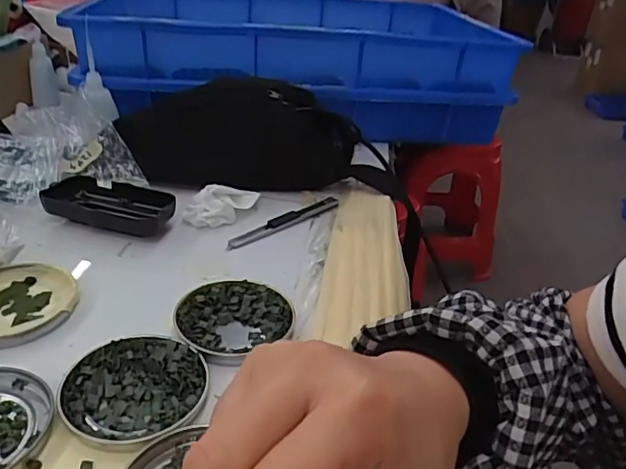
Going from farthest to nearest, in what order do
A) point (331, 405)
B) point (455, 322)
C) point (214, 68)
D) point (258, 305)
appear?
point (214, 68)
point (258, 305)
point (455, 322)
point (331, 405)

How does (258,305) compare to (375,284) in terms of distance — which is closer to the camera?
(258,305)

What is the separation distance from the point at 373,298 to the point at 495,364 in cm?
16.8

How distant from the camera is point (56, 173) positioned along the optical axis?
49.8 centimetres

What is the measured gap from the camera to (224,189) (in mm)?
489

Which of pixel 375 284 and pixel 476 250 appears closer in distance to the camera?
pixel 375 284

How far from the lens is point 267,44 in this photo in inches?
24.16

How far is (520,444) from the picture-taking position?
21.7cm

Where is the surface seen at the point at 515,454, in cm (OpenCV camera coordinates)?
(8.3, 9.0, 21.7)

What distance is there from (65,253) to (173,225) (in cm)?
9.0

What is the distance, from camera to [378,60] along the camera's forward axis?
64.4cm

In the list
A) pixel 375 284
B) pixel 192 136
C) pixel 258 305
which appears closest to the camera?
pixel 258 305

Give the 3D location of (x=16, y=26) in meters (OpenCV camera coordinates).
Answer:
(-0.387, -0.271, 0.693)

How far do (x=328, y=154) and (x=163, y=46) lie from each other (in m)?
0.22

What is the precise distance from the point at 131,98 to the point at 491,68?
0.43 meters

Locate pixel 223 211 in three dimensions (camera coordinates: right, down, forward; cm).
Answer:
(-8.1, -2.1, 47.8)

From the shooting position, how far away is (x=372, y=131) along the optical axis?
677 millimetres

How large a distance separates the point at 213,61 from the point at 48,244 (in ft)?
0.96

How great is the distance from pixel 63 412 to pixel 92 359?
0.130ft

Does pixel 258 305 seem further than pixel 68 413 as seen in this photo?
Yes

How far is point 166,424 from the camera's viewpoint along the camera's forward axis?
0.925 ft

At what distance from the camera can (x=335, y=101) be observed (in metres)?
0.65

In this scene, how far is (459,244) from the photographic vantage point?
1806 mm
